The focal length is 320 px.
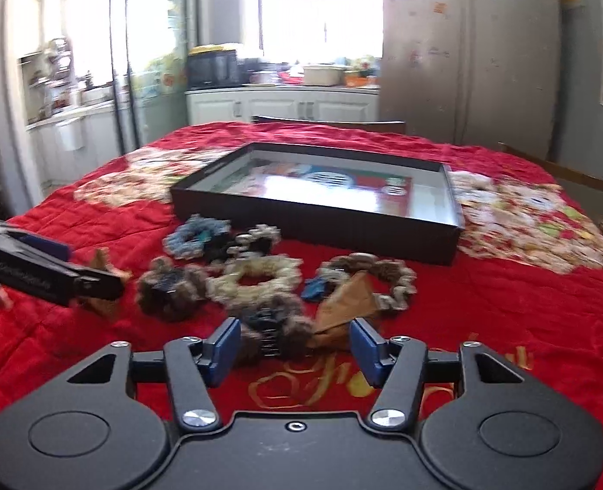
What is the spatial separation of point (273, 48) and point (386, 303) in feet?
8.225

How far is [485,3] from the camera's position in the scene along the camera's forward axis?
3.198 ft

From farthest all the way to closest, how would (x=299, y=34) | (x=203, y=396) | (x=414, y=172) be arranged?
(x=299, y=34)
(x=414, y=172)
(x=203, y=396)

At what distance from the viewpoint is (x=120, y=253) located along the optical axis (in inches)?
12.00

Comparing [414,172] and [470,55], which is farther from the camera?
[470,55]

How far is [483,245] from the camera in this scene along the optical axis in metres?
0.311

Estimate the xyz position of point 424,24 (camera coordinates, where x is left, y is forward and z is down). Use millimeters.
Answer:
(-568, 1139, -1001)

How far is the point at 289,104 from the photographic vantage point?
1.911m

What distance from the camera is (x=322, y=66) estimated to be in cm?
181.9

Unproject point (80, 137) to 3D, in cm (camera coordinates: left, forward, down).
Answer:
(203.5, 235.0, -99.4)

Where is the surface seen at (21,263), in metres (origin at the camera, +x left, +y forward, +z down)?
(0.156, 0.129, 0.010)

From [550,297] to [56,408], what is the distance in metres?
0.345

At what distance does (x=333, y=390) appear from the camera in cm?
17.7

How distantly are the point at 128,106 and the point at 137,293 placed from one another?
2.019m

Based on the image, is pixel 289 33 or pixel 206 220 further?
pixel 289 33

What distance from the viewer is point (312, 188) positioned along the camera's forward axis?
1.402ft

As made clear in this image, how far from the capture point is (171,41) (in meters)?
1.926

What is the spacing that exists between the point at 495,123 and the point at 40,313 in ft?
5.531

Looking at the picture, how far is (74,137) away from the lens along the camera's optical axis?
90.25 inches

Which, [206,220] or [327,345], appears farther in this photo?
[206,220]

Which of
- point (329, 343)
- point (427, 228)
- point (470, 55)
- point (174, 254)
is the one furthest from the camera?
point (470, 55)

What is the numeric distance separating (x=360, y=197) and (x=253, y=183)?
5.90 inches

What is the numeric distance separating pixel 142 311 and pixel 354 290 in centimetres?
16.4
